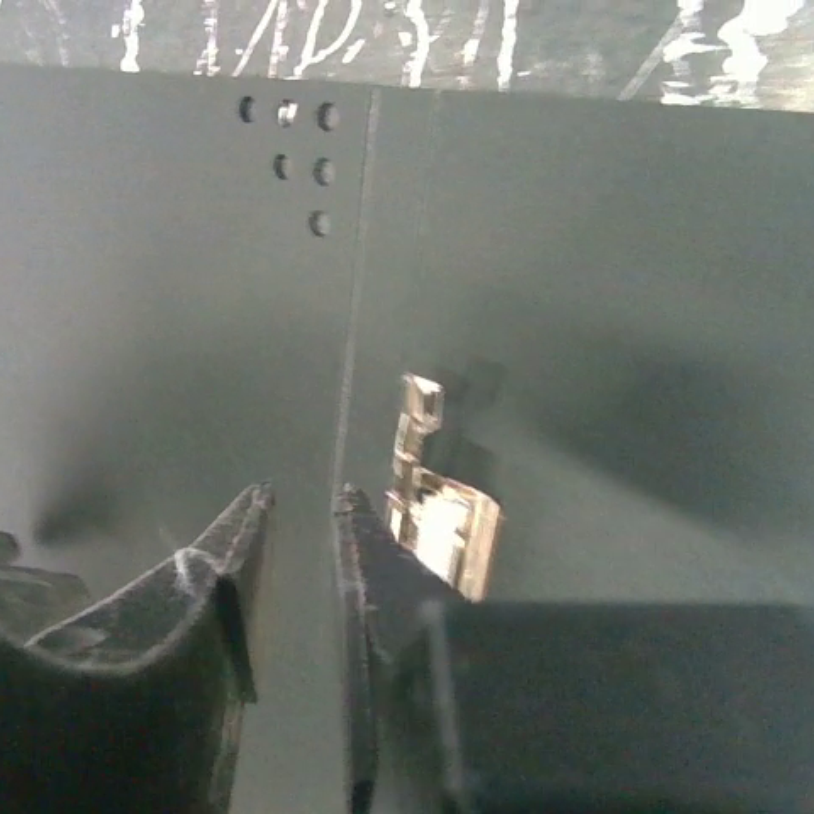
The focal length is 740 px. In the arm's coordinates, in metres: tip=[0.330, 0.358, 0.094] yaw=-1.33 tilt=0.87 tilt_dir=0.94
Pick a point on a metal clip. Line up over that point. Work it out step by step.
Metal clip: pixel (443, 516)
Where the gripper would land: (461, 426)
Gap right in the image ≈ -0.004 m
Gap up in the image ≈ -0.027 m
Image right, in the arm's axes = (cos(yaw), sin(yaw)) = (cos(-1.33), sin(-1.33)) = (0.238, -0.971)
Image up, in the arm's axes = (-sin(yaw), cos(yaw)) = (0.971, 0.238)
Move = gap right * image right + gap up * image up = -0.004 * (0.238, -0.971) + (-0.027) * (0.971, 0.238) = (-0.027, -0.003) m
New position = tip + move = (0.330, 0.358) + (-0.027, -0.003) = (0.303, 0.355) m
Distance to move = sqrt((-0.027)^2 + (-0.003)^2) = 0.027 m
Lined up before the move (within 0.02 m)? 0.027 >= 0.02, so no
